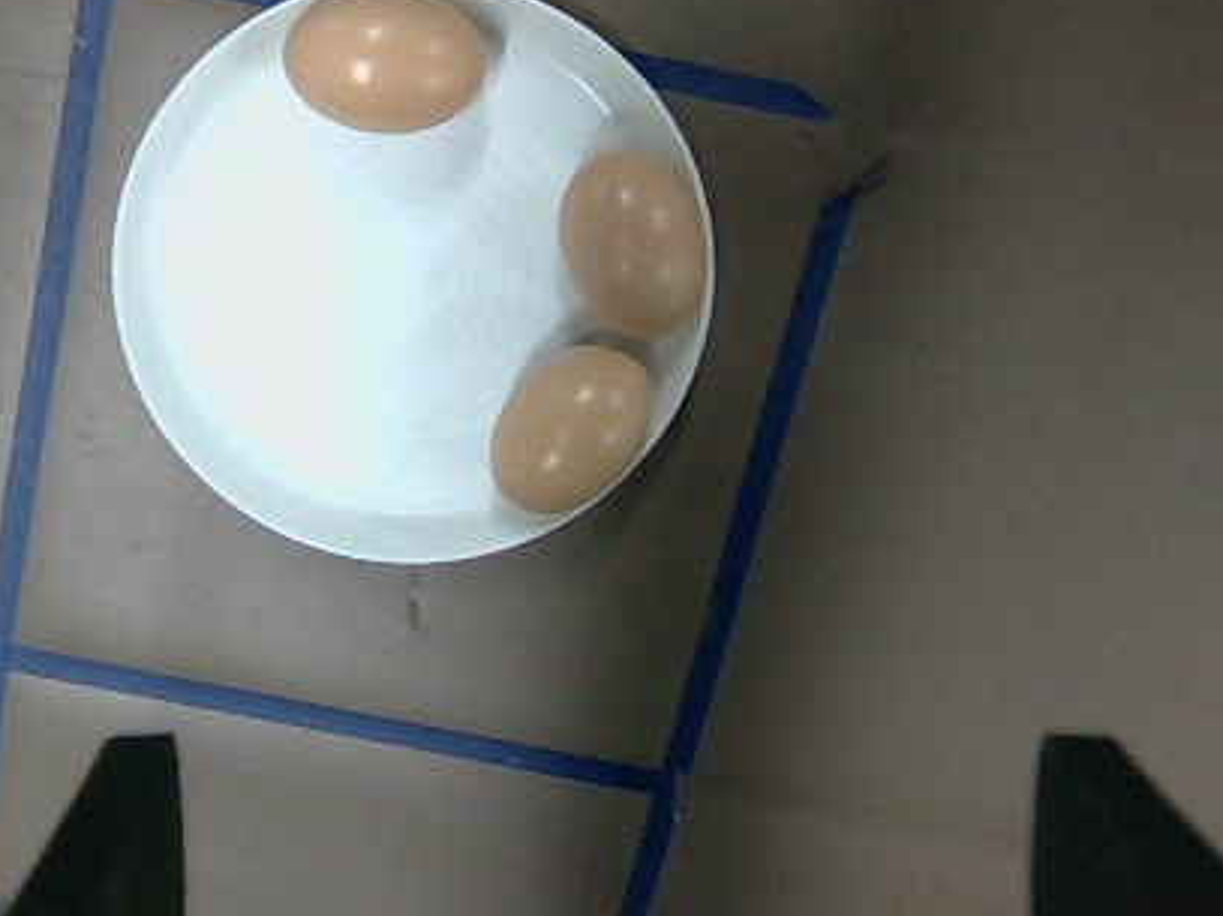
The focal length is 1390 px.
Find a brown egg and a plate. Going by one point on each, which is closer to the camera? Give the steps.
Brown egg: at (383, 55), depth ~ 38.1 cm
Plate: at (338, 295), depth ~ 43.9 cm
Comparison: 38.1 < 43.9
Answer: brown egg
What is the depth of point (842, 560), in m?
0.459
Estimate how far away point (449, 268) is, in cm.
43.5
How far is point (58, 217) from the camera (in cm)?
43.7
